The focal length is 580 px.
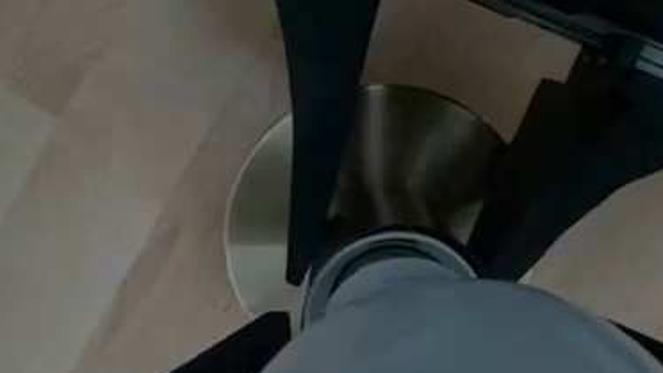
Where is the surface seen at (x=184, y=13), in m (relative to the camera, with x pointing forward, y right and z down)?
(0.195, -0.047, -0.055)

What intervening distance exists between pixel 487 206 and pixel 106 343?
13.7 cm

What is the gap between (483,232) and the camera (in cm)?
14.7

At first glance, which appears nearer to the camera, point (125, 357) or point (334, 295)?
point (334, 295)

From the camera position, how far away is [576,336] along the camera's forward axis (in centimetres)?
5.9

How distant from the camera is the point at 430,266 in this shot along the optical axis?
0.110m

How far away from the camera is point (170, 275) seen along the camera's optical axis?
199 millimetres

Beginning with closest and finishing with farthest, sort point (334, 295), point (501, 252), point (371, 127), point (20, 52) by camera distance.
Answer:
point (334, 295) → point (501, 252) → point (371, 127) → point (20, 52)

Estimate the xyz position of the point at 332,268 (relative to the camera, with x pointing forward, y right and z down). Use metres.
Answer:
(0.119, 0.000, 0.017)

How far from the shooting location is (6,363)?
0.656 feet

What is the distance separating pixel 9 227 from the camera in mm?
198

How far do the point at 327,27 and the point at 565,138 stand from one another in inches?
2.28

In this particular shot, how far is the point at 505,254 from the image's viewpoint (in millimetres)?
138

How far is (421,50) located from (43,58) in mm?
122

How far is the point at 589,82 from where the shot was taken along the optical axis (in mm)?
129

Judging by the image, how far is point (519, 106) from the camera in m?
0.197

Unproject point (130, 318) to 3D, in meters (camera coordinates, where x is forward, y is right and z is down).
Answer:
(0.199, -0.068, 0.045)

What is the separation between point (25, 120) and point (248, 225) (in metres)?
0.079

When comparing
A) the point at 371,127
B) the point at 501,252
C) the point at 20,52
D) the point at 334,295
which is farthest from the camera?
the point at 20,52

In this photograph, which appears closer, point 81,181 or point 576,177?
point 576,177

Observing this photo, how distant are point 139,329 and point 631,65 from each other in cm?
16.9

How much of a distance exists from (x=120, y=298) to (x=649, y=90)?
0.170 meters
